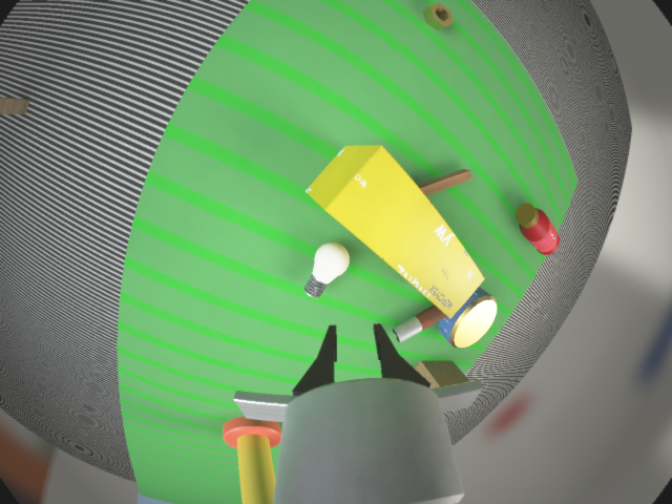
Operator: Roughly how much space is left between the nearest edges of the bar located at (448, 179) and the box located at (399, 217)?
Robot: roughly 0.8 cm
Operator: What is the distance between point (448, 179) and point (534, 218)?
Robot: roughly 14.5 cm
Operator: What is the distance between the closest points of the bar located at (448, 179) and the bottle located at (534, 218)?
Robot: roughly 10.8 cm
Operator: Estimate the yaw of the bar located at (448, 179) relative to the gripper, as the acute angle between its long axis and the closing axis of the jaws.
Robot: roughly 16°
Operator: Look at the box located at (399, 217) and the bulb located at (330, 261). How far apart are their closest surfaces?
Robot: roughly 1.5 cm
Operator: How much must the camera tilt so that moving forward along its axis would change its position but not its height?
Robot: roughly 62°
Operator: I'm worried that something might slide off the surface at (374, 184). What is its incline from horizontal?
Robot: roughly 0°
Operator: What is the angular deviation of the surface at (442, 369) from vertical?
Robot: roughly 0°
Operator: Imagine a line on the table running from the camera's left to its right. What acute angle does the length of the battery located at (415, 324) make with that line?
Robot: roughly 19°
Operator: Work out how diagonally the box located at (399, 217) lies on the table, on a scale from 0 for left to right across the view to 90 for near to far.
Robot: roughly 43°
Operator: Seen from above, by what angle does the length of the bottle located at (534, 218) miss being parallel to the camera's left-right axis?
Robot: roughly 26°
